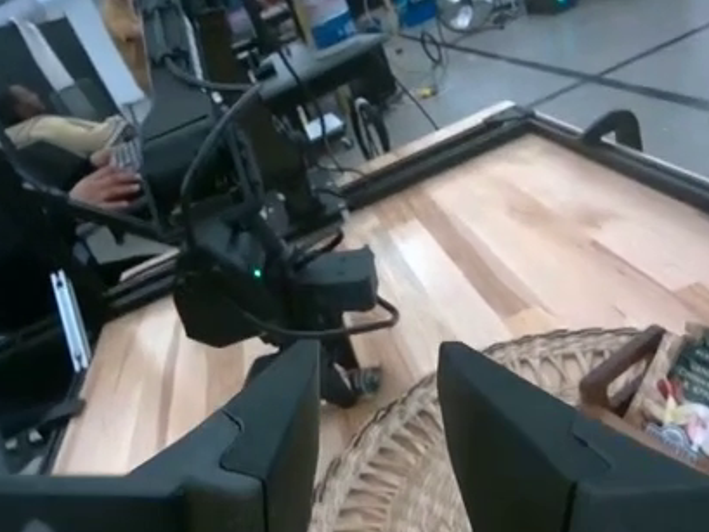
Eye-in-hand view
The 3D distance between pixel 534,80 and pixel 151,385 comes to 3.6 metres.
Pixel 65,63 is at a depth of 4.1 metres.
In the real scene, pixel 692,137 and pixel 26,47 are separated by 4.2 metres, point to point.
The z-distance from the camera to pixel 692,137 is 2.4 metres.
The picture puts pixel 151,385 at a depth of 0.7 metres.
Of pixel 26,47 and pixel 565,266, the camera is farther from pixel 26,47.
A straight line from pixel 65,63 to pixel 565,266 would be 4.5 metres long.
